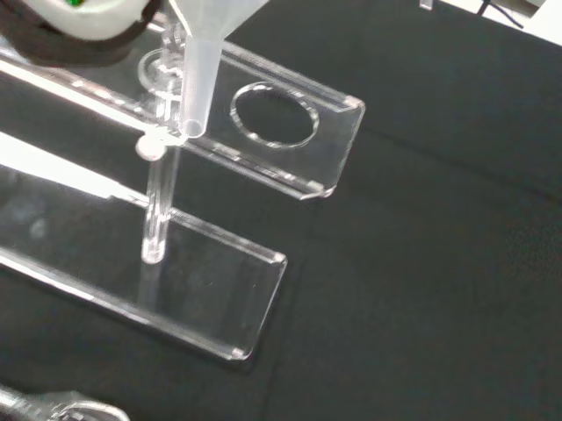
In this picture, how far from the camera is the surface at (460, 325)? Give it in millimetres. 456 mm
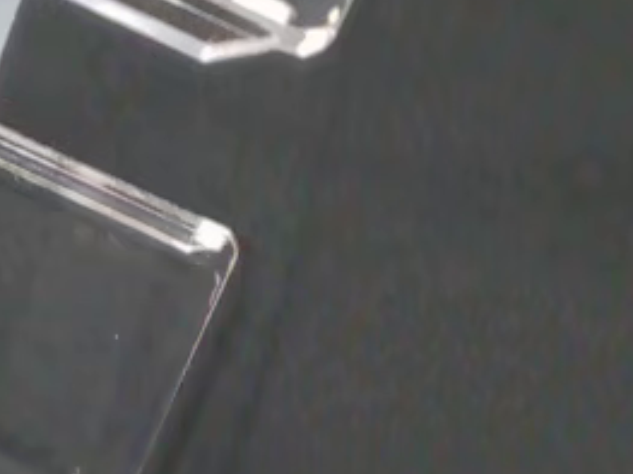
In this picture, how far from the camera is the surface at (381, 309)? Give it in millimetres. 357 mm
